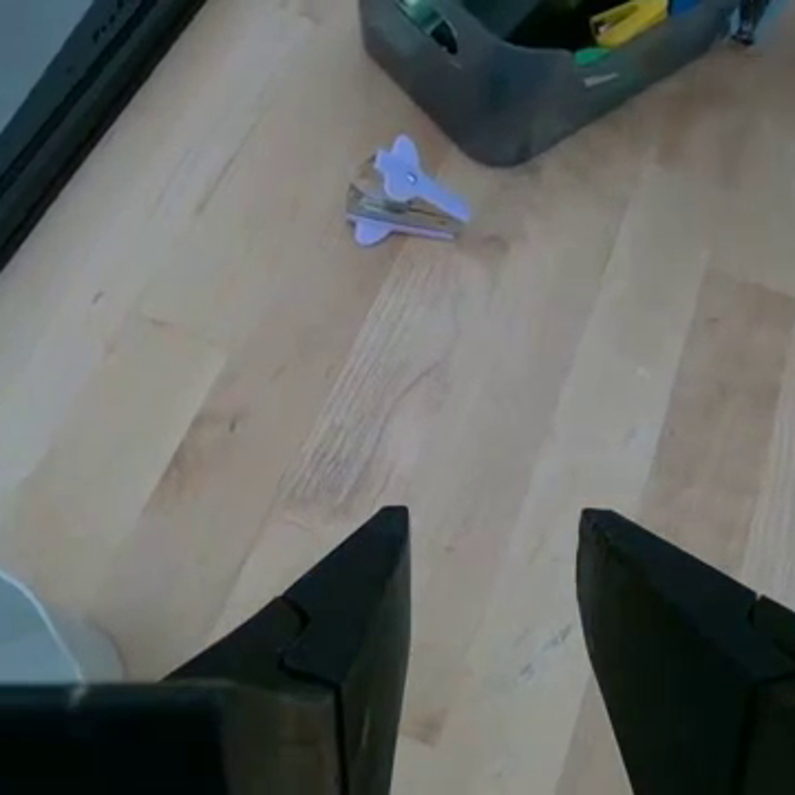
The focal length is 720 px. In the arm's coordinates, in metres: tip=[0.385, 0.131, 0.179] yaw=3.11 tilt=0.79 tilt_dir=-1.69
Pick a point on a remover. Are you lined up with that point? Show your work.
Remover: at (407, 199)
Where the gripper would land if it went straight down: (410, 653)
Offset right in the picture ≈ -0.005 m
Offset up in the picture ≈ 0.185 m
Picture right, in the arm's axes = (cos(yaw), sin(yaw)) = (cos(3.11), sin(3.11)) = (-1.000, 0.032)
Picture up, in the arm's axes = (-sin(yaw), cos(yaw)) = (-0.032, -1.000)
Move = offset right × picture right + offset up × picture up = -0.005 × (-1.000, 0.032) + 0.185 × (-0.032, -1.000) = (-0.001, -0.185) m
Goal = tip + move = (0.385, 0.131) + (-0.001, -0.185) = (0.384, -0.054) m
Distance to move = √((-0.001)² + (-0.185)²) = 0.185 m
Lined up (within 0.02 m)? 0.185 ≥ 0.02, so no
